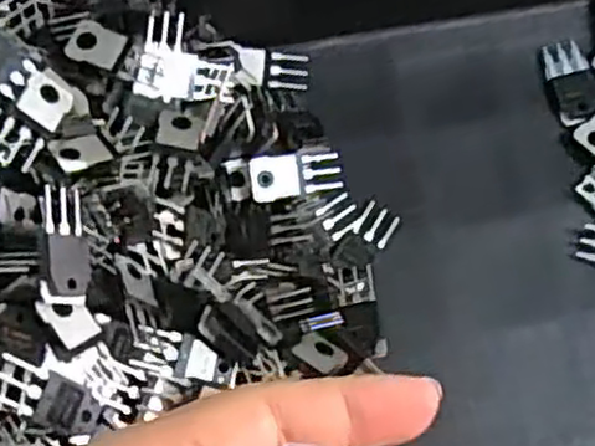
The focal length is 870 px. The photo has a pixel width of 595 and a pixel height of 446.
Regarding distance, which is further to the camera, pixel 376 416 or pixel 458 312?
pixel 458 312

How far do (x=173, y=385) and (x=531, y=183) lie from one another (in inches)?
6.45

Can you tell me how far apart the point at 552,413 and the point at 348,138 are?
12.4cm

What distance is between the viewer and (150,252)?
278 mm

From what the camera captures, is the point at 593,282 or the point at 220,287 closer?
the point at 220,287

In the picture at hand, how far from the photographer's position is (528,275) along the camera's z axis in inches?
13.07

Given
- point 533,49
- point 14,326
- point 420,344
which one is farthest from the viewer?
point 533,49

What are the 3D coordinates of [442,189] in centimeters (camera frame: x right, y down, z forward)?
(5.5, -1.3, 34.0)

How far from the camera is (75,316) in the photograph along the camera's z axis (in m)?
0.251

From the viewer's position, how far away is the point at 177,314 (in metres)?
0.279

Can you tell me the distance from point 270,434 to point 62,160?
117mm

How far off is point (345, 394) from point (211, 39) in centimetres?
16.2

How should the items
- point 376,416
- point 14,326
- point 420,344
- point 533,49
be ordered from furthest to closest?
1. point 533,49
2. point 420,344
3. point 14,326
4. point 376,416

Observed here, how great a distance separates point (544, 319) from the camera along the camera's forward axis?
1.074ft

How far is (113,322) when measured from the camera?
261 mm

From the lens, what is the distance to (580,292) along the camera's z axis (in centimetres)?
33.2

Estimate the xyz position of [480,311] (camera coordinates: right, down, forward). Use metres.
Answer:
(0.067, 0.032, 0.325)

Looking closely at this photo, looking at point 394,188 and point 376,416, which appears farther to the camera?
point 394,188

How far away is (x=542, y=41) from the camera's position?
35.9 cm

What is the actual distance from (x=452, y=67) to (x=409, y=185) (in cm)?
5.3

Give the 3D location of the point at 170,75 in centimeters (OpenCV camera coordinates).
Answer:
(-4.3, -5.1, 29.7)

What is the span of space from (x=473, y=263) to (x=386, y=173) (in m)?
0.047

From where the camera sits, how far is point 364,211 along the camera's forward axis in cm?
33.0
